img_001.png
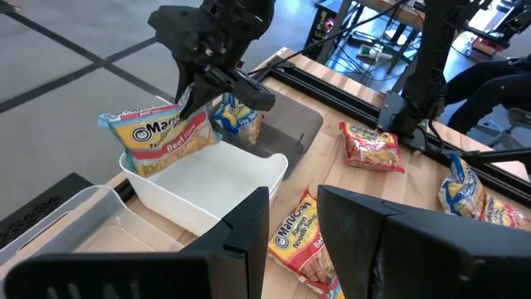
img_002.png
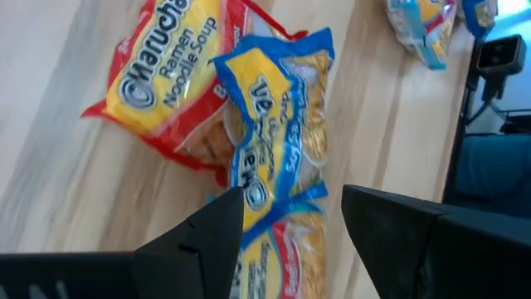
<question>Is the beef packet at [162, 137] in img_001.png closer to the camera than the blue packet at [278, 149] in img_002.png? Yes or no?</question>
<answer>No.</answer>
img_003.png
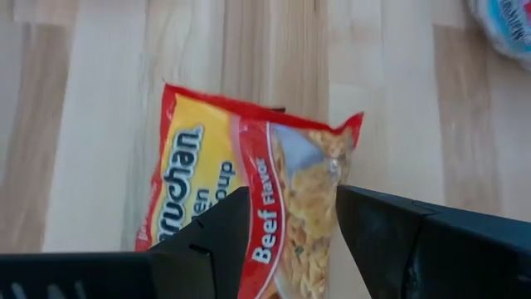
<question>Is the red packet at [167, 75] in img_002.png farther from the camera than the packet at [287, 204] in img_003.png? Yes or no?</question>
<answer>Yes.</answer>
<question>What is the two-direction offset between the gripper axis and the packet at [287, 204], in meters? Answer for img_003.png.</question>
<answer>Left: 0.001 m; down: 0.017 m.</answer>
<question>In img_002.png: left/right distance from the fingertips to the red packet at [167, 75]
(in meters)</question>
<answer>Left: 0.076 m.</answer>
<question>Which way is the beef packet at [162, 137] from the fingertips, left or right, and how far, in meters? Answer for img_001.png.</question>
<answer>Left: 0.149 m.</answer>
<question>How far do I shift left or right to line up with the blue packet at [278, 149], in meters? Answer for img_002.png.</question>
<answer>Left: 0.003 m.</answer>
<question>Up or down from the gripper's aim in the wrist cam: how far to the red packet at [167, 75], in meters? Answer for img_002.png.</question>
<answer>Up: 0.043 m.</answer>
